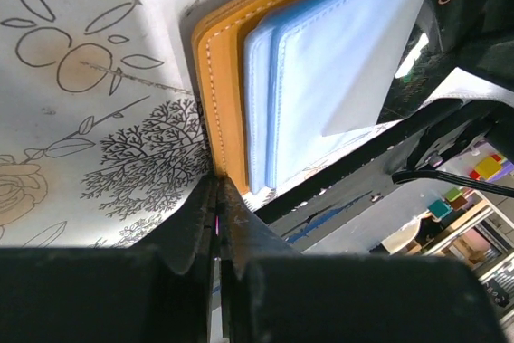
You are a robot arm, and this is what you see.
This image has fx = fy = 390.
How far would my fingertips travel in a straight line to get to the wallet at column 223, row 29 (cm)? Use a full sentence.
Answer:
The wallet at column 223, row 29 lies roughly 7 cm from the fingertips.
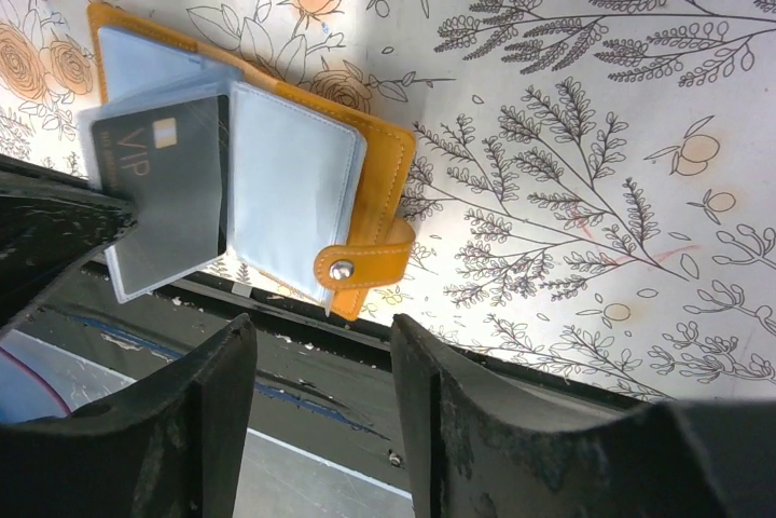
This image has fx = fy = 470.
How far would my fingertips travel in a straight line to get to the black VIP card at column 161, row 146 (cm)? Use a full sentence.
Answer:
The black VIP card at column 161, row 146 lies roughly 9 cm from the fingertips.
